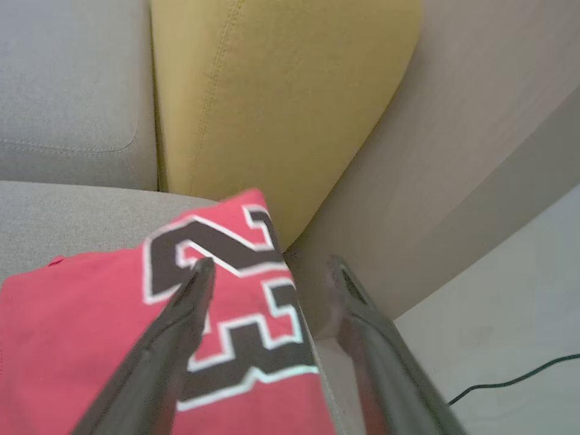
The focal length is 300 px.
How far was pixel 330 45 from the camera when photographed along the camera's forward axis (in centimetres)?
38.1

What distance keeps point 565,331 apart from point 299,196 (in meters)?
0.45

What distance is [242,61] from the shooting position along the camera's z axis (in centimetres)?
36.6

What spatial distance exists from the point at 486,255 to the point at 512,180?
191mm

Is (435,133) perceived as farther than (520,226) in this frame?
No

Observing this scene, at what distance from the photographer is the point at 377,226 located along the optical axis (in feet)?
1.72

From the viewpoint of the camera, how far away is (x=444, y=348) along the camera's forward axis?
592 millimetres

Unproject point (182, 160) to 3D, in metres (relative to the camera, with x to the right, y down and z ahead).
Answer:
(-0.173, -0.092, 0.473)

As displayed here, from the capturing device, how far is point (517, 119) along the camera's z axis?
0.36 m

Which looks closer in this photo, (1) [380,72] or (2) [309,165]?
(1) [380,72]

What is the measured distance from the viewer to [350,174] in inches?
22.86

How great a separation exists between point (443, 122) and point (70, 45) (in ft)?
2.21

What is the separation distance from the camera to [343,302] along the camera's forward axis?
86 millimetres

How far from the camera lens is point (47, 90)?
434mm

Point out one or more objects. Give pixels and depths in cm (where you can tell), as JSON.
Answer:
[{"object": "folded red garment", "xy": [77, 338]}, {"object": "yellow backrest", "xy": [271, 90], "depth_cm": 39.3}]

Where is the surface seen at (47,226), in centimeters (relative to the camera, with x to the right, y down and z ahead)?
(-23.3, 0.8, 26.5)

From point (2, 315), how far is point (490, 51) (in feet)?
1.81

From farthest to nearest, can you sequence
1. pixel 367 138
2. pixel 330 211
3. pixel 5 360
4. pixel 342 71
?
pixel 330 211, pixel 367 138, pixel 342 71, pixel 5 360
